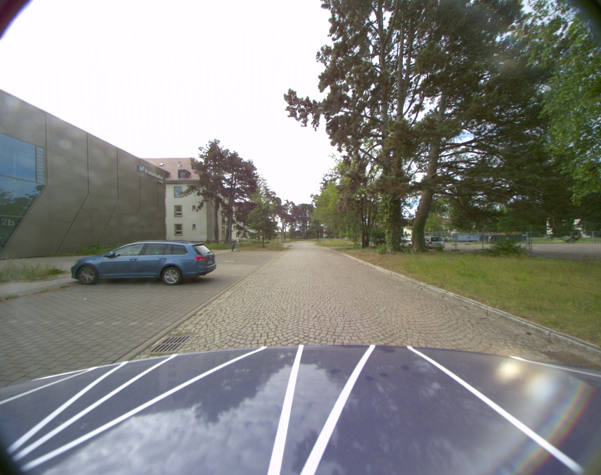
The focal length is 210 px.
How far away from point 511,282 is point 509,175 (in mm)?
6287

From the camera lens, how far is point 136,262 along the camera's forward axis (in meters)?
6.90

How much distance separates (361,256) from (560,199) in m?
9.75

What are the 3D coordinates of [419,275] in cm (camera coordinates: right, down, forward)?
(430, 129, 771)

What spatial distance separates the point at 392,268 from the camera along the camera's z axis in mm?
9785

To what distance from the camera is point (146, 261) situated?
6.96 metres

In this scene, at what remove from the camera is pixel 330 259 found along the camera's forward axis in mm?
16323

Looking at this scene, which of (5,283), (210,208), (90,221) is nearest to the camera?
(5,283)

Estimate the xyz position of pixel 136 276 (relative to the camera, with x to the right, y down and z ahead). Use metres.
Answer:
(-5.36, 1.18, 6.86)

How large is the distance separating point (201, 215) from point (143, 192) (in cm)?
1560

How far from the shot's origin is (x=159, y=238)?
25.7 m

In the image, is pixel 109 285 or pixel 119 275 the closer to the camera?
pixel 119 275

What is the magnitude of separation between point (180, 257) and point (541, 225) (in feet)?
51.6

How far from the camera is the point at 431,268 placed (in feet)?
26.3

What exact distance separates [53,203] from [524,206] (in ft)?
93.7

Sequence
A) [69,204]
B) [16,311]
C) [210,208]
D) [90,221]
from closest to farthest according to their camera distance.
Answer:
[16,311]
[69,204]
[90,221]
[210,208]

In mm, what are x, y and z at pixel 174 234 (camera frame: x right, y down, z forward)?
(-23221, -925, 38699)

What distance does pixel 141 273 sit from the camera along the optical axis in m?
6.88

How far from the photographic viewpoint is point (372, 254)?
629 inches

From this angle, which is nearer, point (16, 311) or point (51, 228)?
point (16, 311)

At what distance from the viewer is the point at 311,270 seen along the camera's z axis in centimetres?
1067

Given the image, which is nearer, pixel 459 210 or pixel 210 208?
pixel 459 210

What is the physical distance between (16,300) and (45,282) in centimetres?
285
